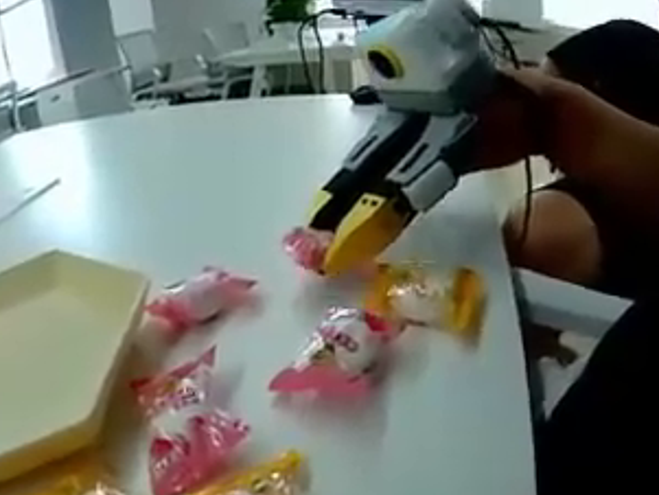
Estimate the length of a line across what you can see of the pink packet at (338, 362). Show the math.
Actual size ≈ 3.6 cm
Endpoints: (311, 339), (368, 387)
Apparent size = √((368 - 311)² + (387 - 339)²) = 75 px
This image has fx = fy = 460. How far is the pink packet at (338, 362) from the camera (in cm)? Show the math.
Distance = focal length × actual size / apparent size = 460 × 3.6 / 75 = 22.1 cm
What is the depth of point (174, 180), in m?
0.51
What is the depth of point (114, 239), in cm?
40.0
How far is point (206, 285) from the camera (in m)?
0.28
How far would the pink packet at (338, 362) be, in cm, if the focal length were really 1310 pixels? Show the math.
Distance = focal length × actual size / apparent size = 1310 × 3.6 / 75 = 62.9 cm
